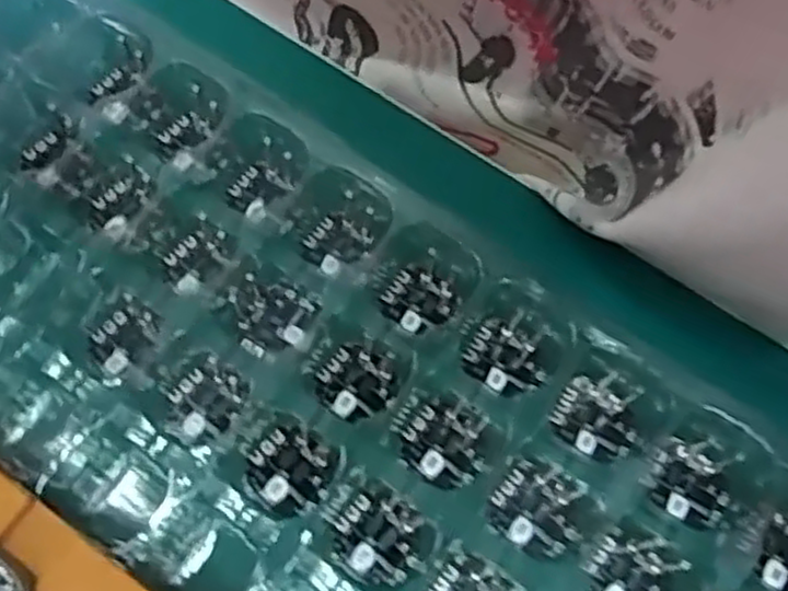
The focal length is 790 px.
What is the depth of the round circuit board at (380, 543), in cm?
22.3
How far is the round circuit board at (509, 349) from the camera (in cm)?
24.1
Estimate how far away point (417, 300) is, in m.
0.24
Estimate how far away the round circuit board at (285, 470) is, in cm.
22.7
